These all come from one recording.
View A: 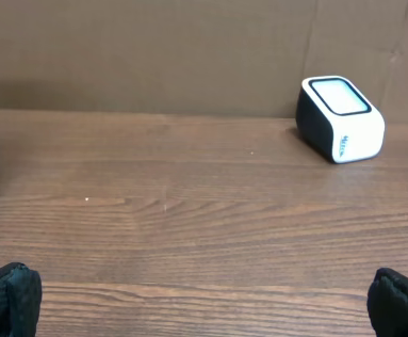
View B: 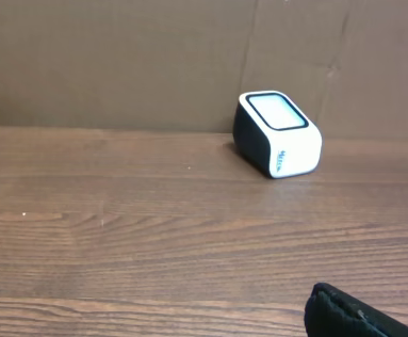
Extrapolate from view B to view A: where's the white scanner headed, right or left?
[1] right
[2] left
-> 1
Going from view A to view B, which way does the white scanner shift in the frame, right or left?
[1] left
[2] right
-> 1
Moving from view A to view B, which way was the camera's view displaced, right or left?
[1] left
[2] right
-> 2
